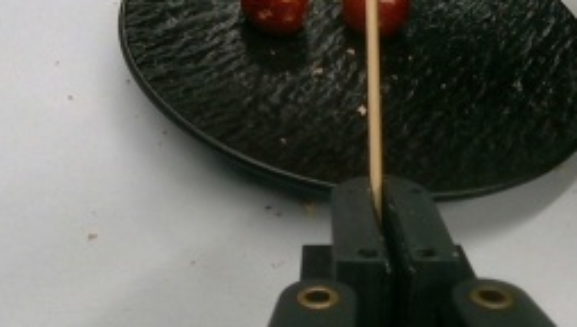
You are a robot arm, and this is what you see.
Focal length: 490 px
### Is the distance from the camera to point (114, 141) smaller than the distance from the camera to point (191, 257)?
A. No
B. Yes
A

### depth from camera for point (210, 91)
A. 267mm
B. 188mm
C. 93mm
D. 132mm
B

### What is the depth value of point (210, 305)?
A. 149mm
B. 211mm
A

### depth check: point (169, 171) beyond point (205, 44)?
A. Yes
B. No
B

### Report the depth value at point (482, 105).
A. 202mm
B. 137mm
A

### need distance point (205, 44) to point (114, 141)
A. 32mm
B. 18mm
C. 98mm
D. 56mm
D

